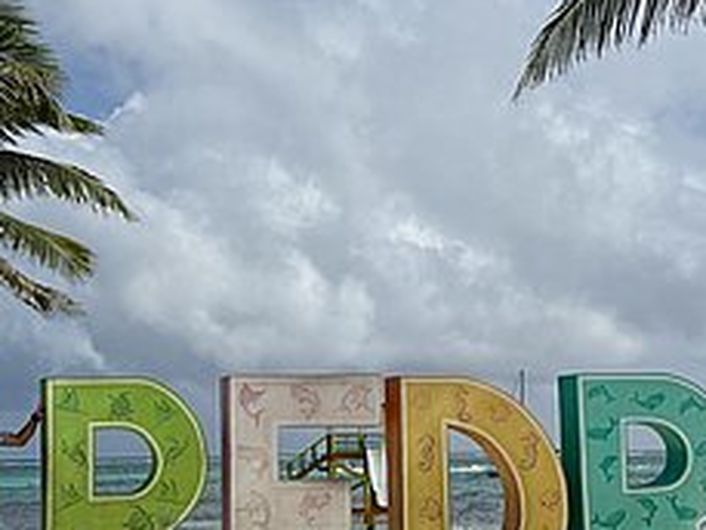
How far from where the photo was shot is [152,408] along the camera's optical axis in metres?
9.85

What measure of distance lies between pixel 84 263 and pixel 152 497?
6430 mm

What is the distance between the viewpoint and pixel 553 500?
10423 mm

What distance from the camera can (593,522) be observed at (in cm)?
1051

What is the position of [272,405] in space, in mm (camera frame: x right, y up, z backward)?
(-534, -931, -10143)

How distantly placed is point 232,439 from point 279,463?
36cm

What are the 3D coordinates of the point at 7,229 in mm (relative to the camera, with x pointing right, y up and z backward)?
(-3469, 362, -15159)

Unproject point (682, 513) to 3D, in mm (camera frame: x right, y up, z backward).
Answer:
(2209, -1678, -10587)

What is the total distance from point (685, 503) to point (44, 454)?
4.32 m

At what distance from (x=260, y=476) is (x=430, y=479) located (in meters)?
1.17

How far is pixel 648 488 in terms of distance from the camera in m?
10.6

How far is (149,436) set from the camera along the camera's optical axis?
9.78 metres

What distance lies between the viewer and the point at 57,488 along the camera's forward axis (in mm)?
9739

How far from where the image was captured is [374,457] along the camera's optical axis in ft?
81.3

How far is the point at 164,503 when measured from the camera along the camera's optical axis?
32.1 ft

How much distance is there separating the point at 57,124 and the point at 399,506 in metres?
7.10

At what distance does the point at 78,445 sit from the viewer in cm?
976
